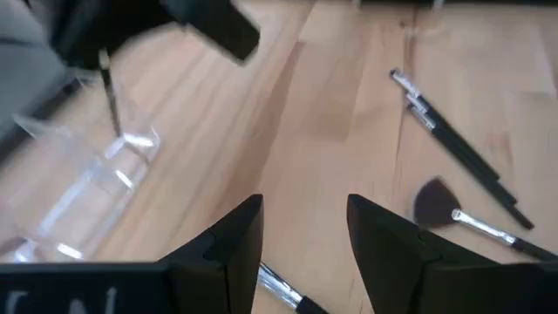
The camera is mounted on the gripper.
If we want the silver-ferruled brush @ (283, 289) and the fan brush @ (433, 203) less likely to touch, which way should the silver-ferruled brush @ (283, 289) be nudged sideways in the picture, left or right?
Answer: left
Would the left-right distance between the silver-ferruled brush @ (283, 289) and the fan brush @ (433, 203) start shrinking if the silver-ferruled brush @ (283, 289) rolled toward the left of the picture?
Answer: no
